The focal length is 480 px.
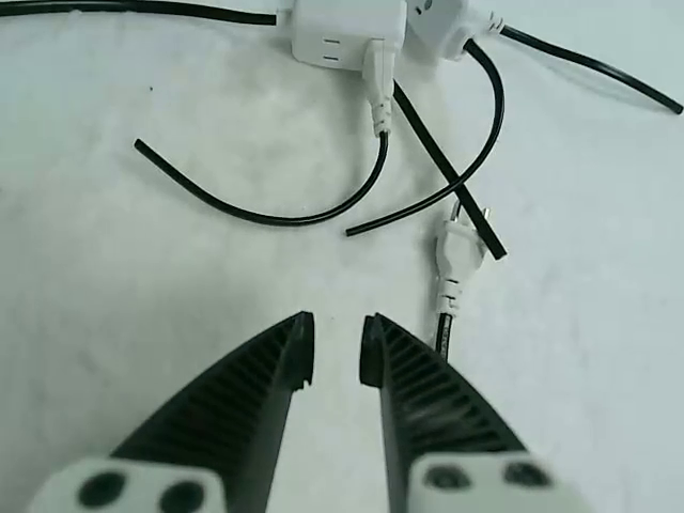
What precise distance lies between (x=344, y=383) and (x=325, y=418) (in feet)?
0.046

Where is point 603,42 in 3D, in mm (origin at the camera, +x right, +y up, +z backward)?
(163, 127, -296)

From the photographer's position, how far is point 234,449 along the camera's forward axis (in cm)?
8.4

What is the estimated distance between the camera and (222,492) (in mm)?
72

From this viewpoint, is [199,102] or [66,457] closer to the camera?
[66,457]

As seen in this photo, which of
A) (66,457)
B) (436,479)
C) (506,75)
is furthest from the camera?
(506,75)

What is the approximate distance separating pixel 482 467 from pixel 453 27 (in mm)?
207

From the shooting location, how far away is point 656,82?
294mm

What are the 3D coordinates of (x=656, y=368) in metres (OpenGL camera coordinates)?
(0.141, -0.052, -0.213)

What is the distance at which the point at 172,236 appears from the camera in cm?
18.3

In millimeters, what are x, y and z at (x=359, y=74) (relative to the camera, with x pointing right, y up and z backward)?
(11, 86, -238)

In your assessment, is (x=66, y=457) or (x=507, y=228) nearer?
(x=66, y=457)

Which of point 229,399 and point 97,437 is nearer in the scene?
point 229,399

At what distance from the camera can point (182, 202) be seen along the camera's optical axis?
18.9cm

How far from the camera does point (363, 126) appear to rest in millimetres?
226

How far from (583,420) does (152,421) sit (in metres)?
0.173

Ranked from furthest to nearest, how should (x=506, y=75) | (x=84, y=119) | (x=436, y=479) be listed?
(x=506, y=75) > (x=84, y=119) > (x=436, y=479)

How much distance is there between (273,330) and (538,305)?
5.37 inches

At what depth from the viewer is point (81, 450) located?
150 millimetres

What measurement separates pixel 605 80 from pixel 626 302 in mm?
139

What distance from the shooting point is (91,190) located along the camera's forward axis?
0.182 m

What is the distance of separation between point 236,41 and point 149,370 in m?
0.153

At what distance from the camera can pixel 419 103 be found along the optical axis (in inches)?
9.45
